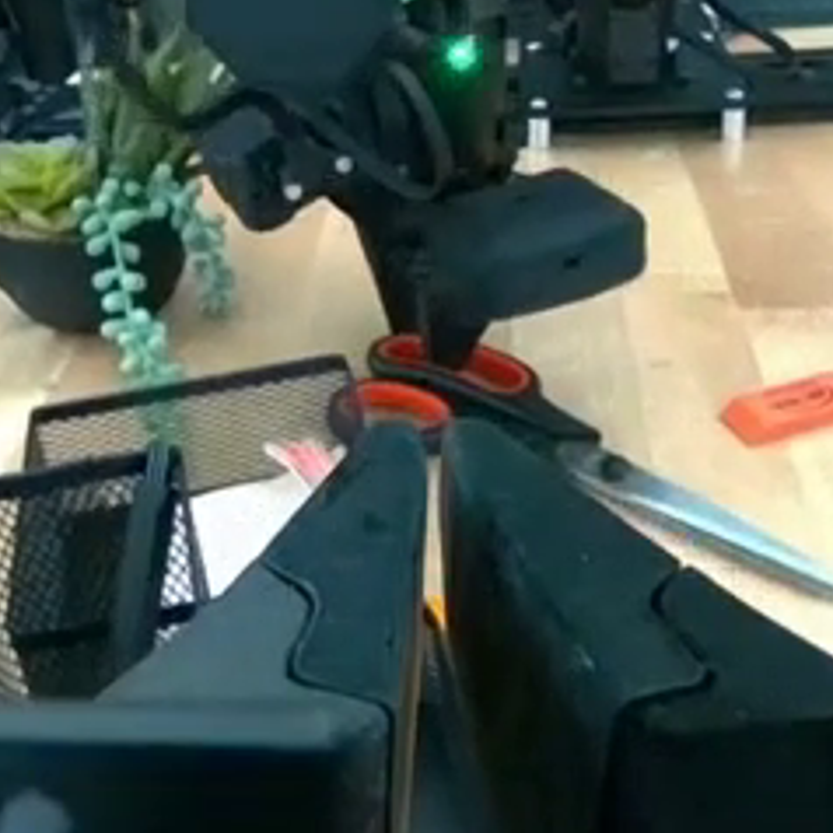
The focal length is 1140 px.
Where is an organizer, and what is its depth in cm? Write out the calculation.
Location: (225, 414)
Edges: (30, 466), (353, 407)
Size in the image = sqrt((353 - 30)**2 + (466 - 407)**2) = 328 px
True size ~ 10.3 cm
Depth = focal length * true size / size in the image = 1140 * 10.3 / 328 = 35.8 cm
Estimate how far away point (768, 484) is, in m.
0.37
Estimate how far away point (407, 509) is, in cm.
8.5
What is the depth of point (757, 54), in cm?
66.2
